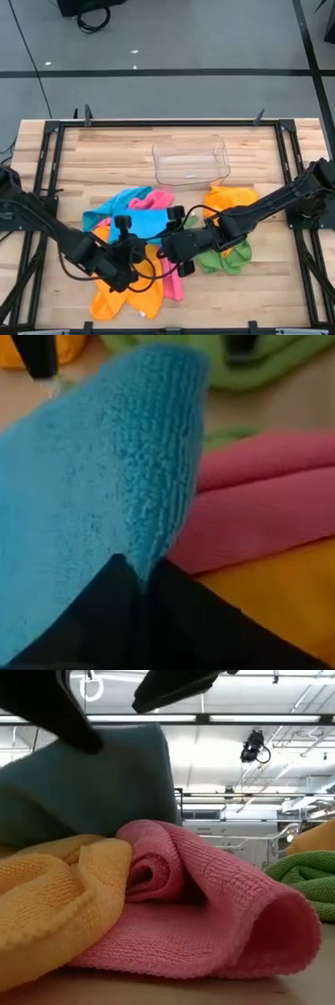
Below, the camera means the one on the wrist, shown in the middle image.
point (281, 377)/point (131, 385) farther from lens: point (281, 377)
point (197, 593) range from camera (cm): 8.4
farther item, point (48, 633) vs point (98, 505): point (98, 505)
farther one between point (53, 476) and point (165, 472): point (53, 476)
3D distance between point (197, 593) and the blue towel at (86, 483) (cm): 5.7
